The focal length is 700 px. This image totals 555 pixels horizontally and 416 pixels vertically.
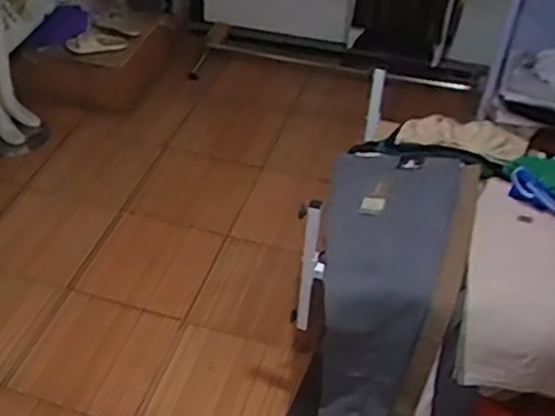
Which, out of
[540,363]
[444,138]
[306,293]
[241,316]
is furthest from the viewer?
[241,316]

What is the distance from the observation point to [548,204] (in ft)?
5.362

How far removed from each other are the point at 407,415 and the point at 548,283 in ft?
1.472

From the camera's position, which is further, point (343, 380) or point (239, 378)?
point (239, 378)

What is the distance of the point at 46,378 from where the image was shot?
183.4 cm

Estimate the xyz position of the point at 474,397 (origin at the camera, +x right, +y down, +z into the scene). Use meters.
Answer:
(0.463, 0.451, 1.681)

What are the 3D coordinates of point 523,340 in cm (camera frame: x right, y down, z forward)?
(50.3, 27.5, 148.3)

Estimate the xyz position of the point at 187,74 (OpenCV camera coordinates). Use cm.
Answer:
(-37.5, -54.8, 291.0)

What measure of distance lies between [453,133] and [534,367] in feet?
2.040

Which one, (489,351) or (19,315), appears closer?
(489,351)

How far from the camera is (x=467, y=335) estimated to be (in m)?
1.512

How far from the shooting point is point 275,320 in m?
2.041

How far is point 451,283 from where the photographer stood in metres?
1.647

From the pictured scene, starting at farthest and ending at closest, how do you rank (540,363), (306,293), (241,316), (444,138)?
1. (241,316)
2. (444,138)
3. (306,293)
4. (540,363)

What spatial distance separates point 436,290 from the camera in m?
1.649

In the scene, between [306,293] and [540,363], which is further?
[306,293]

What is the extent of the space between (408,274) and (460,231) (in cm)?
15.7

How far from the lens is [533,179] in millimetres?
1655

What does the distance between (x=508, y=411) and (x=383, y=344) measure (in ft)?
1.341

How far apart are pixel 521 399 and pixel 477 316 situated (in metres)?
0.300

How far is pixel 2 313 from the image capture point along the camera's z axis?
197.6cm

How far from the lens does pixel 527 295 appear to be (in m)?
1.515

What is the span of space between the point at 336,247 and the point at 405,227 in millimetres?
168
